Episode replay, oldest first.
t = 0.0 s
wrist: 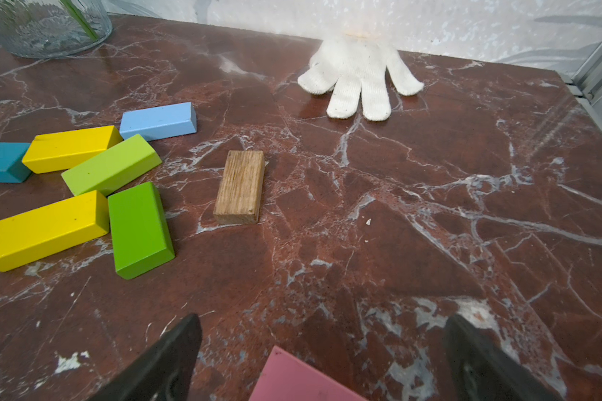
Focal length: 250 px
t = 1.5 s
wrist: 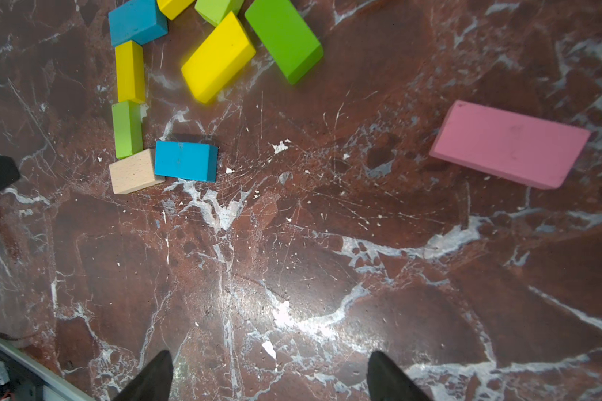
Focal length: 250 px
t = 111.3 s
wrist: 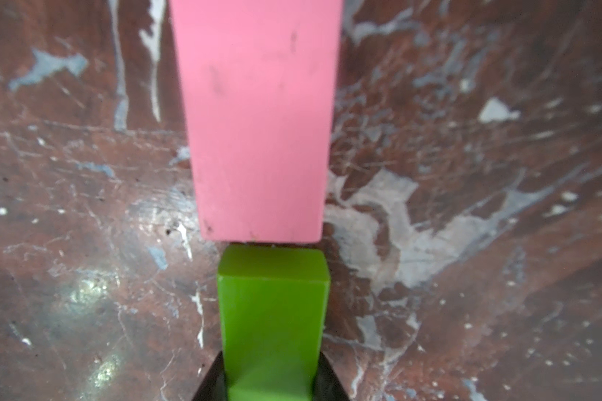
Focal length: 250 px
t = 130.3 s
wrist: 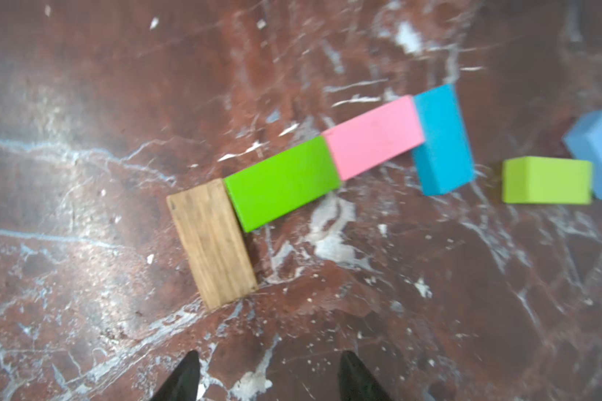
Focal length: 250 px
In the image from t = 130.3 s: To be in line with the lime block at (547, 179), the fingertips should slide 7.7 inches to the right.
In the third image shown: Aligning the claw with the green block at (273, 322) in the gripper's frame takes 0.0 inches to the right and 1.3 inches up.
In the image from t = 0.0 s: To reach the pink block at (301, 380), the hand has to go left.
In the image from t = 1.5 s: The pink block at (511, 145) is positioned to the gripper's right.
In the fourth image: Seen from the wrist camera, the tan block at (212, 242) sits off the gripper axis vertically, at 0.8 inches up.
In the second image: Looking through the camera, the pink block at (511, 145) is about 5.2 inches away.
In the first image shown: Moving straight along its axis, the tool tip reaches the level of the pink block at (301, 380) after 0.3 inches.
